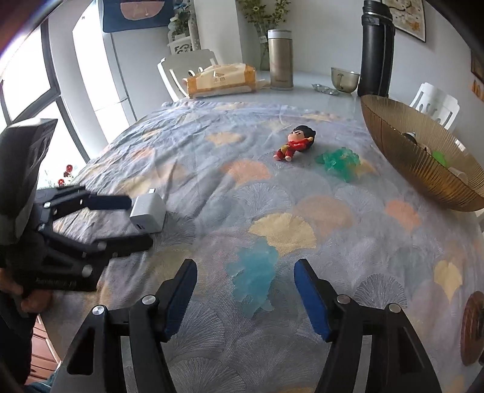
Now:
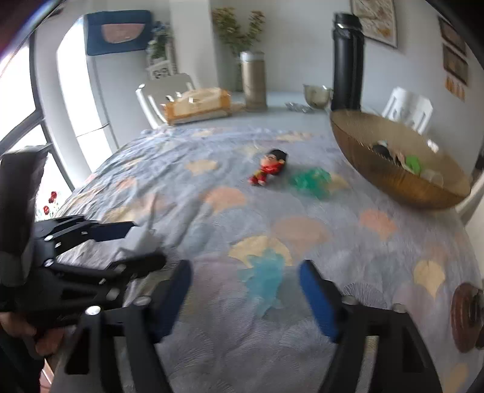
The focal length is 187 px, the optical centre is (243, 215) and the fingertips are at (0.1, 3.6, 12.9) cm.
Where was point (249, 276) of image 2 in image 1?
[270, 255]
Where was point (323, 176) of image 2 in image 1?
[351, 157]
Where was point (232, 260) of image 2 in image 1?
[252, 237]
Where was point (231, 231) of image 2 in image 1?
[253, 205]
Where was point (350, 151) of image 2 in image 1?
[380, 135]
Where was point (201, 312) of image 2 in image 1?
[214, 291]
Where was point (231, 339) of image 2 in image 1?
[245, 324]
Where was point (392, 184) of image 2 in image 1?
[420, 175]
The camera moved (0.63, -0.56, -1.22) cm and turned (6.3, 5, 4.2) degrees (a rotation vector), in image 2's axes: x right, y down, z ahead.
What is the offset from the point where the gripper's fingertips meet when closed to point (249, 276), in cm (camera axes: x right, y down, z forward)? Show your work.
Match in image 1: (270, 255)
Lens distortion: small
With the camera's turn undone = (270, 255) rotated by (-6.3, -5, -4.2) degrees = (258, 275)
Disparity in x = 258 − 249 = 9 px, too small to triangulate
Depth by eye ≈ 14.9 cm
Right of the camera = (x − centre x) × depth ÷ focal length = (249 − 243) × 14.9 ÷ 187 = 0.5 cm
Down from the camera = (y − centre y) × depth ÷ focal length = (276 − 215) × 14.9 ÷ 187 = 4.9 cm
Offset = (right, down, depth) − fingertips = (0.5, 4.9, 14.9) − (0.1, 3.6, 12.9) = (0.4, 1.3, 2.0) cm
Between the fingers? no
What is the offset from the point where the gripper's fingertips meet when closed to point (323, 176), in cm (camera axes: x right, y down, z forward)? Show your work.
Match in image 1: (351, 157)
Lens distortion: too large to triangulate
Depth by eye ≈ 21.5 cm
Right of the camera ≈ 9.9 cm
Down from the camera ≈ -4.8 cm
Offset = (right, down, depth) − fingertips = (9.9, -4.8, 21.5) − (0.1, 3.6, 12.9) = (9.8, -8.4, 8.6) cm
Between the fingers? no
